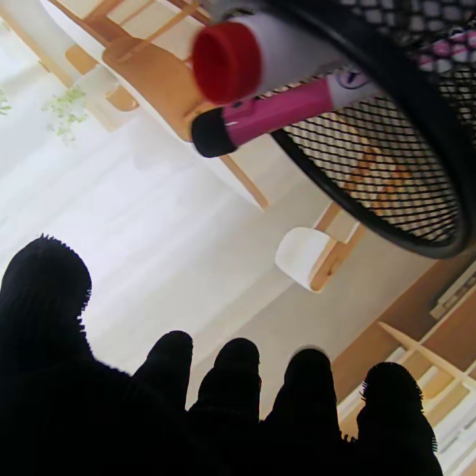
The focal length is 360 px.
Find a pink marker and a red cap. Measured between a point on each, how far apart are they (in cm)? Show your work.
Pink marker: pixel (227, 126), depth ≈ 12.3 cm
Red cap: pixel (225, 55), depth ≈ 6.6 cm
Difference in the image plane ≈ 0.6 cm
Depth difference = 12.3 - 6.6 = 5.7 cm
Total distance = √(difference in the image plane² + depth difference²) = √(0.6² + 5.7²) = 5.7 cm
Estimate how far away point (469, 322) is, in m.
0.27
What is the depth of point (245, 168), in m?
0.33
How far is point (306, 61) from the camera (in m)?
0.07
